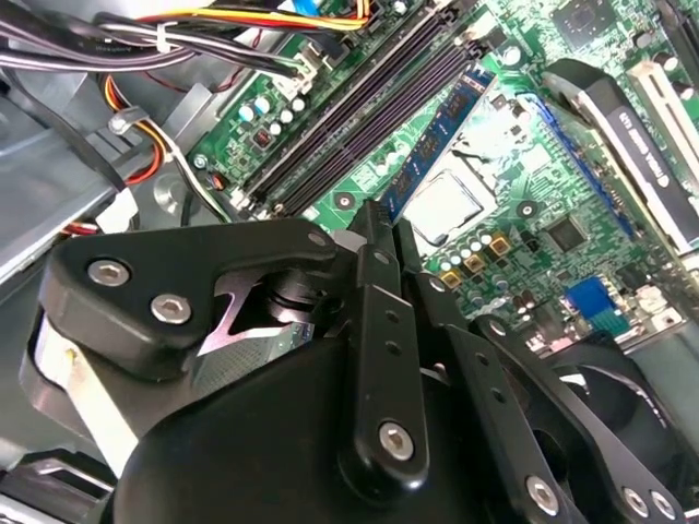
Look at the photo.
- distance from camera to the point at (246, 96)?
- 0.229 m
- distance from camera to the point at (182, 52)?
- 0.175 m
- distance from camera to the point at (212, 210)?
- 0.263 m
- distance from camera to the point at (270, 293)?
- 0.114 m
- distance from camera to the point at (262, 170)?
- 0.233 m
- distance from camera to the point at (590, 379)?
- 0.224 m
